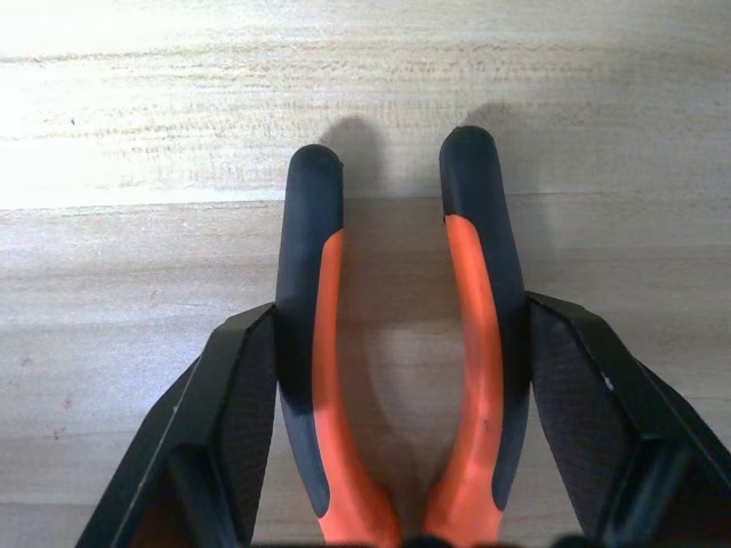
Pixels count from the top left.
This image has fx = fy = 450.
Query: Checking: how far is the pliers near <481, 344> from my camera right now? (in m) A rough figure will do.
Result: 0.09
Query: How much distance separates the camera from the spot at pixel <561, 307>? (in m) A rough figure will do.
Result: 0.09
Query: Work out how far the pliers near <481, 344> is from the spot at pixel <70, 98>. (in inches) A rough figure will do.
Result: 5
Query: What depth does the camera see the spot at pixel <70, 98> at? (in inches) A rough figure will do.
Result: 4
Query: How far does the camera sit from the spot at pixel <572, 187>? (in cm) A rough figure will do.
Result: 11
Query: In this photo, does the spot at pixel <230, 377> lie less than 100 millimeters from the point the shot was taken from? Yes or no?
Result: Yes.
